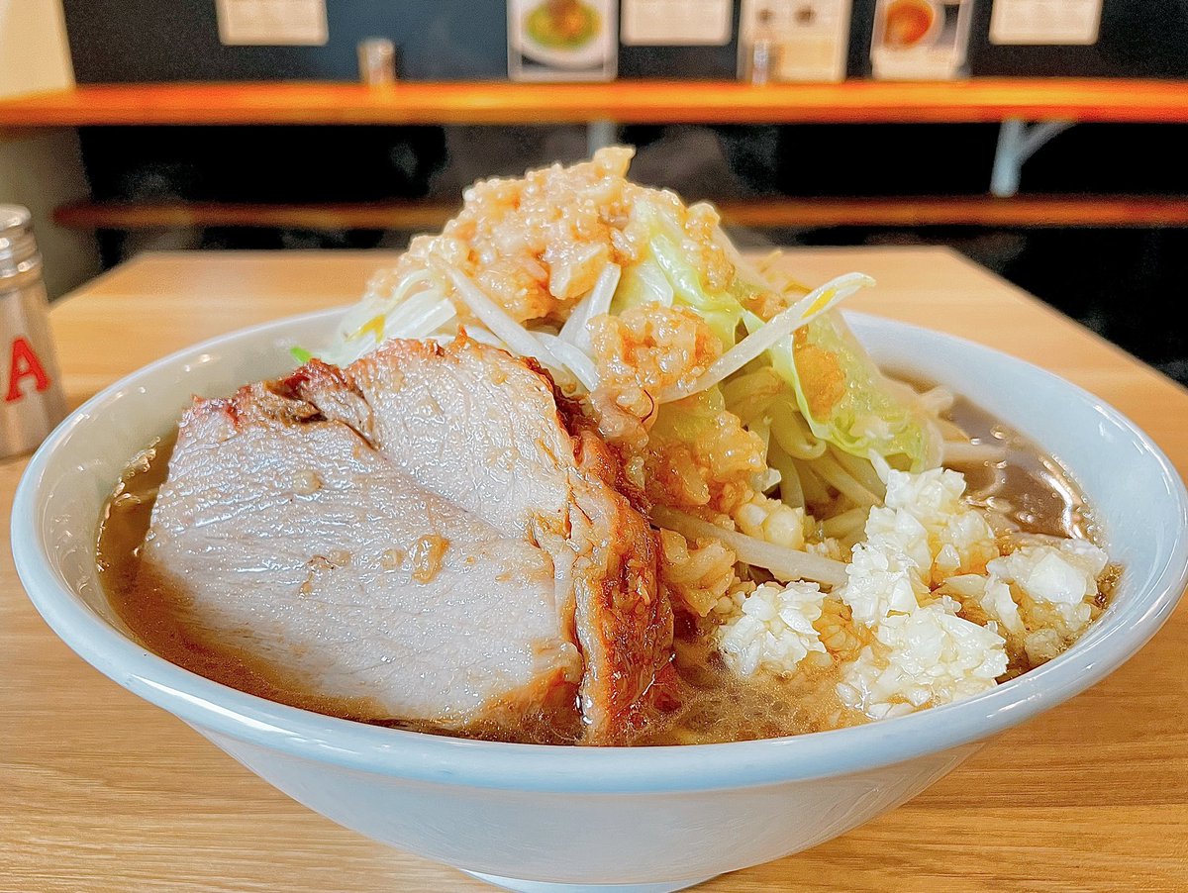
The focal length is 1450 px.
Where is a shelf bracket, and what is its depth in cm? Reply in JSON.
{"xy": [1018, 150], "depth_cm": 200.9}
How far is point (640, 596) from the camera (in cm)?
50.0
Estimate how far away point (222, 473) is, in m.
0.578
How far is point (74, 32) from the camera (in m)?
2.135
